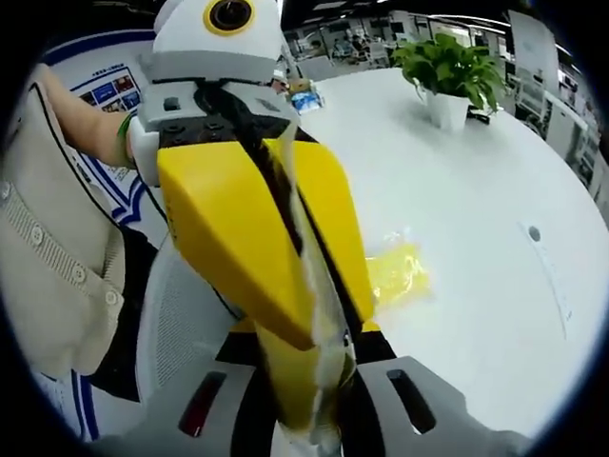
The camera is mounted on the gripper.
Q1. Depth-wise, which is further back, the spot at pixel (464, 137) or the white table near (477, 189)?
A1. The spot at pixel (464, 137), by depth.

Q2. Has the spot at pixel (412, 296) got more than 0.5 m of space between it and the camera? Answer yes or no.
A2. no

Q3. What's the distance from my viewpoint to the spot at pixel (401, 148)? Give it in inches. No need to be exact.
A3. 19 in or so.

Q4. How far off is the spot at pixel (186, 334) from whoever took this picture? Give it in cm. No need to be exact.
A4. Maybe 23 cm.

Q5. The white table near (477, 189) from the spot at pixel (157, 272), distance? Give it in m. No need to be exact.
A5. Looks like 0.65 m.

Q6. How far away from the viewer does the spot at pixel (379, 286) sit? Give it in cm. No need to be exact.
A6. The camera is 25 cm from the spot at pixel (379, 286).

